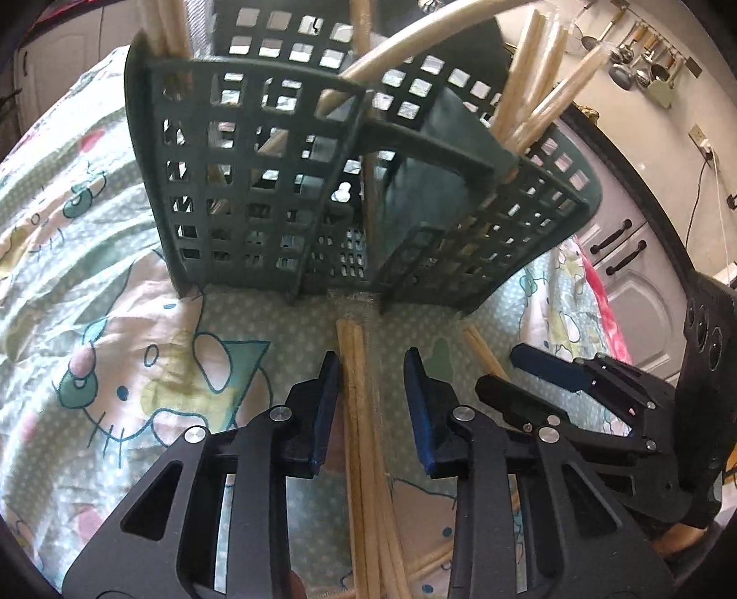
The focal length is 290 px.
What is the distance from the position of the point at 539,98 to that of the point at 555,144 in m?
0.027

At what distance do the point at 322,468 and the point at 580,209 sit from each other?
0.529ft

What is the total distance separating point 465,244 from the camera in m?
0.119

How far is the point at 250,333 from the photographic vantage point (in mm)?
121

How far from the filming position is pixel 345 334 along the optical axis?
13.6 cm

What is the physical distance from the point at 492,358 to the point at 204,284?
0.168 metres

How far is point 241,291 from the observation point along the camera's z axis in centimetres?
12.7

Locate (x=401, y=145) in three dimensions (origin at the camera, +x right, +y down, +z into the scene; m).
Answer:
(0.009, -0.043, 0.071)

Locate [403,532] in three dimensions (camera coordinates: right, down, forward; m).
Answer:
(0.016, 0.108, 0.099)

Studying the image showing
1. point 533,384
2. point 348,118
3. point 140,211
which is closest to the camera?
point 348,118

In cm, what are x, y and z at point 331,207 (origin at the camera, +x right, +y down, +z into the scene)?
(-1.3, -3.1, 9.1)

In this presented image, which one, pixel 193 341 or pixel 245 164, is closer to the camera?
pixel 245 164

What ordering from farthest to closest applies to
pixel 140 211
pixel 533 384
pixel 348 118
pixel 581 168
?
pixel 533 384
pixel 140 211
pixel 581 168
pixel 348 118

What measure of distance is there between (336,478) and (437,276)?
0.107m

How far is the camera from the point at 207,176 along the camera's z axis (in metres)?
0.071

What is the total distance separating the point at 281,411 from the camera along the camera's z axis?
0.253ft

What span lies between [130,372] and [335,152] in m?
0.119

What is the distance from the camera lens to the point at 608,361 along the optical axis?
0.140 metres

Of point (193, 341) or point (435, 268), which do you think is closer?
point (193, 341)

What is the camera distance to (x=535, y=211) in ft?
0.331

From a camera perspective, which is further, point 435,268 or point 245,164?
point 435,268

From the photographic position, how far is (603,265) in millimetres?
488

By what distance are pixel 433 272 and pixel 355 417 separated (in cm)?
7.8
